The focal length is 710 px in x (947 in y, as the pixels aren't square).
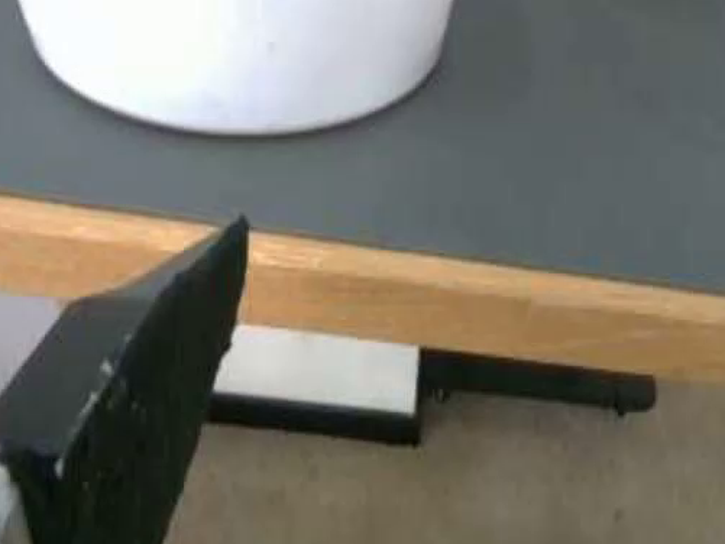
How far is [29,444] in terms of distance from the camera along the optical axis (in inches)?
3.27

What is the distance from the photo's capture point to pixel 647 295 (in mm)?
247

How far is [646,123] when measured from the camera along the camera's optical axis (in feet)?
1.079

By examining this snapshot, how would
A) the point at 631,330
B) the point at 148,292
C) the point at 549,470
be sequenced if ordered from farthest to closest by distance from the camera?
1. the point at 549,470
2. the point at 631,330
3. the point at 148,292

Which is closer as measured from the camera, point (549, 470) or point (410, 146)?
point (410, 146)

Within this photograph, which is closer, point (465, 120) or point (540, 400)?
point (465, 120)

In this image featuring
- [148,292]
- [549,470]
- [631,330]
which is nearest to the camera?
[148,292]

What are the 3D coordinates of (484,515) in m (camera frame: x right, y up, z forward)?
(0.204, -0.303, 1.152)

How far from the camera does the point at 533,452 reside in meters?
1.246

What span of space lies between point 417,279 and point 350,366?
3.276 feet

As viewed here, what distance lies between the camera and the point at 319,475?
121.3cm

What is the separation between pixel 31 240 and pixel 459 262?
0.502 ft

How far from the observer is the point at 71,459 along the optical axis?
0.270ft

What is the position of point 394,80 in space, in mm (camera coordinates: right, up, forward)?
(15, 64, 314)

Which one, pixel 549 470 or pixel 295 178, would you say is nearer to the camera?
pixel 295 178

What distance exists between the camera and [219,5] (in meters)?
0.262

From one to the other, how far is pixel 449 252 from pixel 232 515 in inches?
38.39

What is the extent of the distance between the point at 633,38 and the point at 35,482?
38.7 centimetres

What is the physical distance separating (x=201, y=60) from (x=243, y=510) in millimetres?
965

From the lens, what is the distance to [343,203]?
0.276 meters

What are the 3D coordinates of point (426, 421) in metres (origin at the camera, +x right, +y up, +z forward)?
(0.121, -0.206, 1.295)

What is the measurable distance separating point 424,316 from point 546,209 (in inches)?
2.48

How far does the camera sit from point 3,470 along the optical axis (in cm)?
8.3
